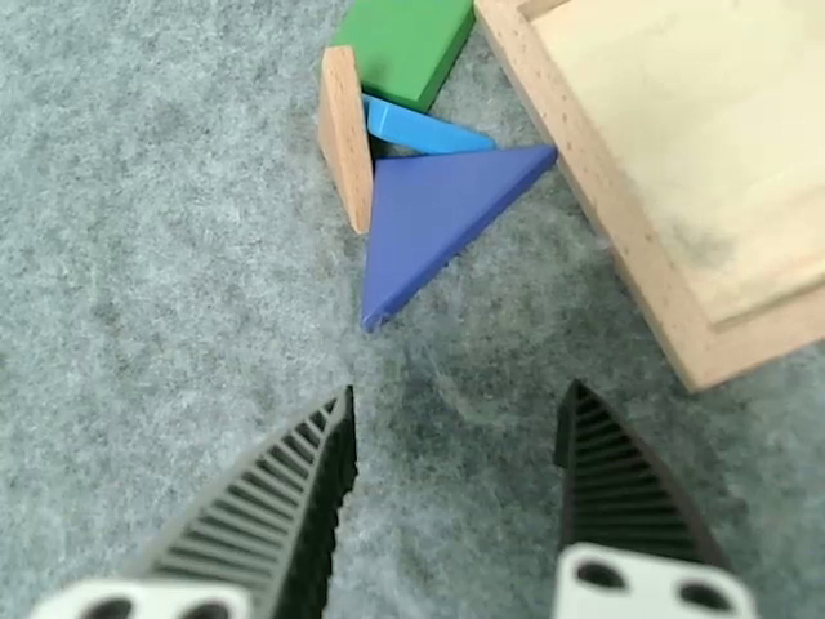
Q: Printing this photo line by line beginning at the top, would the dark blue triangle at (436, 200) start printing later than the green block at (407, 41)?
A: Yes
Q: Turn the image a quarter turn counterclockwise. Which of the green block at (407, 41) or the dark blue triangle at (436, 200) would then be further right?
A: The dark blue triangle
